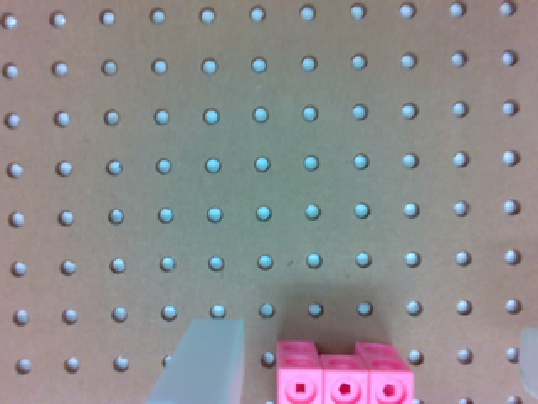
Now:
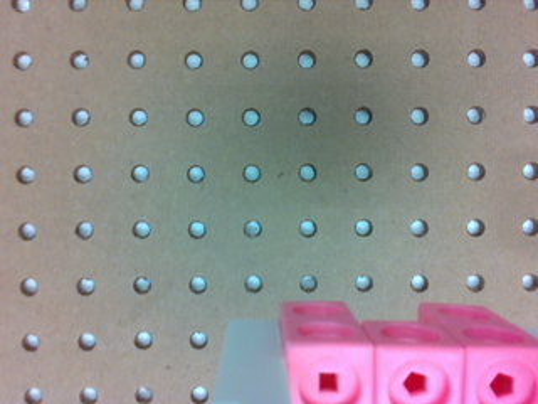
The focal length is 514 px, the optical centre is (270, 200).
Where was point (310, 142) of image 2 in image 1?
[316, 234]
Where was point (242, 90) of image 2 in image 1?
[256, 191]
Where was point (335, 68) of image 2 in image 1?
[336, 170]
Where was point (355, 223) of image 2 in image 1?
[357, 305]
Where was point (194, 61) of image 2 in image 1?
[213, 166]
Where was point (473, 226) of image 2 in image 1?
[462, 305]
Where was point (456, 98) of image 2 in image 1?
[444, 194]
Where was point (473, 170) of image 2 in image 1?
[460, 257]
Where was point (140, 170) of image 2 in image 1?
[168, 262]
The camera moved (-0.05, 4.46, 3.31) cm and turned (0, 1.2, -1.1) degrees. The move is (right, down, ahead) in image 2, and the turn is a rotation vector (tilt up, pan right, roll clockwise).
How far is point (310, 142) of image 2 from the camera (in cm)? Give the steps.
Same point in image 1: (316, 234)
Lens distortion: small
Corrected for the turn = (316, 234) rotated by (0, -1.2, 1.1) degrees = (305, 235)
Parallax in y = 235 − 142 = 93 px
Pixels from centre = 235 − 200 = 35 px
Depth = (focal length × move down − pixels from centre × move ahead) / parallax = (514 × 4.46 − 35 × 3.31) / 93 = (2292.44 − 115.85) / 93 = 2176.59 / 93 = 23.4 cm
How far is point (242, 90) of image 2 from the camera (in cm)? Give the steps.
Same point in image 1: (256, 191)
Lens distortion: small
Corrected for the turn = (256, 191) rotated by (0, -1.2, 1.1) degrees = (245, 191)
Parallax in y = 191 − 90 = 101 px
Pixels from centre = 191 − 200 = -9 px
Depth = (focal length × move down − pixels from centre × move ahead) / parallax = (514 × 4.46 − (-9) × 3.31) / 101 = (2292.44 − (-29.79)) / 101 = 2322.23 / 101 = 23.0 cm
